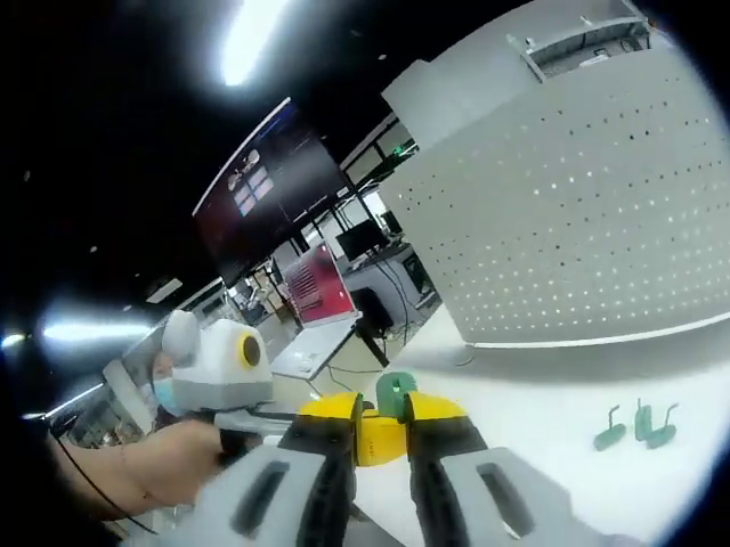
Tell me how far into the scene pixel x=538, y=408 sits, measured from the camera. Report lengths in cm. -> 24.7 centimeters
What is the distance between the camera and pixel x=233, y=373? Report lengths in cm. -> 12.8 centimeters
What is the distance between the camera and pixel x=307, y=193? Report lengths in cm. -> 58.2 centimeters
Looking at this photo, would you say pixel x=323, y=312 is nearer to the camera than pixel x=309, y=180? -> no
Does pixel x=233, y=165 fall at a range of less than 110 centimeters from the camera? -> yes
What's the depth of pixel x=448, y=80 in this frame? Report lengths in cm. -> 193.4 centimeters
